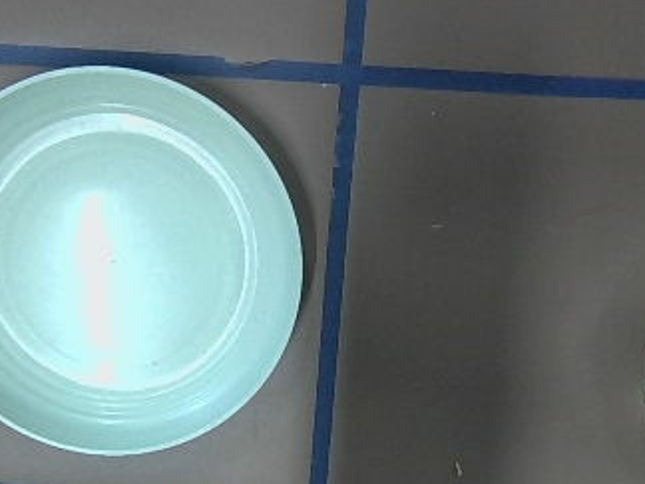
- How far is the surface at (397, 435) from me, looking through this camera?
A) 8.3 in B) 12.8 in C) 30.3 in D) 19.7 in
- D)
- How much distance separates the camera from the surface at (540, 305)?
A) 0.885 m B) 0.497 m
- B)
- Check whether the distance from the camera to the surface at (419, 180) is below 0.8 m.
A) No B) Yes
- B)
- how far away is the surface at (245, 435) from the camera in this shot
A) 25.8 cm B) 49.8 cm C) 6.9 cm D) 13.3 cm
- B)
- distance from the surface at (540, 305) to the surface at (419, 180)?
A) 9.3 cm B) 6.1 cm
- A)
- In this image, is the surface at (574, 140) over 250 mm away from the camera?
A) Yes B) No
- A)
